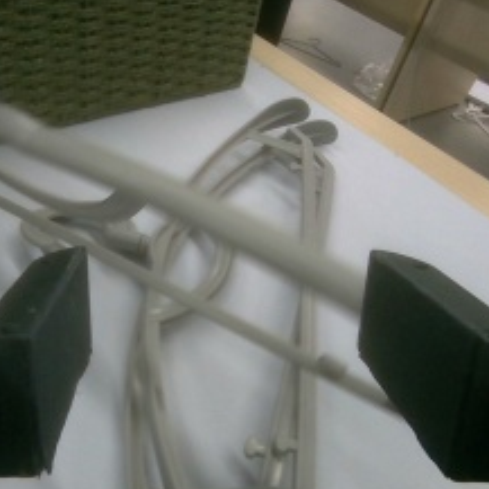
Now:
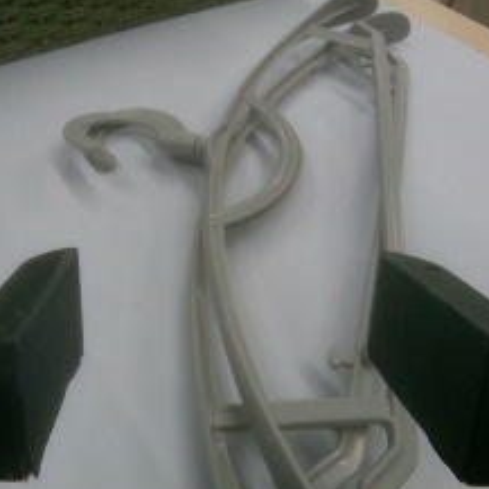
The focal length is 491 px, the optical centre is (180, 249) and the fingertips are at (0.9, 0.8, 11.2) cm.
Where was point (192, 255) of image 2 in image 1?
[130, 350]
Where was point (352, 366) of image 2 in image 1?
[264, 456]
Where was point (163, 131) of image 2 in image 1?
[111, 229]
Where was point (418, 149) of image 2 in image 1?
[338, 247]
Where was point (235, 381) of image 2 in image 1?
[159, 471]
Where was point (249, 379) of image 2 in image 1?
[169, 469]
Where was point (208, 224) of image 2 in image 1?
[145, 320]
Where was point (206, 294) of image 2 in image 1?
[140, 386]
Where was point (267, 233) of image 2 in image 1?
[199, 327]
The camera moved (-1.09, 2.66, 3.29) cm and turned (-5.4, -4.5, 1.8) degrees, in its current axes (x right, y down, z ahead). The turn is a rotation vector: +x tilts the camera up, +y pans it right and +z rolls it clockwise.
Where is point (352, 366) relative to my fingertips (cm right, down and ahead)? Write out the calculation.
Match in image 1: (264, 456)
Lens distortion: small
Corrected for the turn = (264, 456) rotated by (5.4, 4.5, -1.8) degrees = (306, 403)
Disparity in x = 306 − 352 = -46 px
Pixels from centre = 306 − 180 = 126 px
Depth = (focal length × move right − pixels from centre × move ahead) / disparity = (491 × (-1.09) − 126 × 3.29) / (-46) = (-535.19 − 414.54) / (-46) = -949.73 / (-46) = 20.6 cm
Right of the camera = (x − centre x) × depth / focal length = (352 − 180) × 20.6 / 491 = 7.2 cm
Down from the camera = (y − centre y) × depth / focal length = (366 − 249) × 20.6 / 491 = 4.9 cm
From the fingertips = (right, down, depth) − fingertips = (7.2, 4.9, 20.6) − (0.9, 0.8, 11.2) = (6.3, 4.1, 9.4) cm
Between the fingers? no
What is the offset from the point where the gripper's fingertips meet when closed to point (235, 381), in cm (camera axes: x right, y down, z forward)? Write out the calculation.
Match in image 1: (159, 471)
Lens distortion: small
Corrected for the turn = (159, 471) rotated by (5.4, 4.5, -1.8) degrees = (204, 417)
Disparity in y = 417 − 381 = 36 px
Pixels from centre = 417 − 249 = 168 px
Depth = (focal length × move down − pixels from centre × move ahead) / disparity = (491 × 2.66 − 168 × 3.29) / 36 = (1306.06 − 552.72) / 36 = 753.34 / 36 = 20.9 cm
Right of the camera = (x − centre x) × depth / focal length = (235 − 180) × 20.9 / 491 = 2.3 cm
Down from the camera = (y − centre y) × depth / focal length = (381 − 249) × 20.9 / 491 = 5.6 cm
From the fingertips = (right, down, depth) − fingertips = (2.3, 5.6, 20.9) − (0.9, 0.8, 11.2) = (1.4, 4.8, 9.7) cm
Between the fingers? no
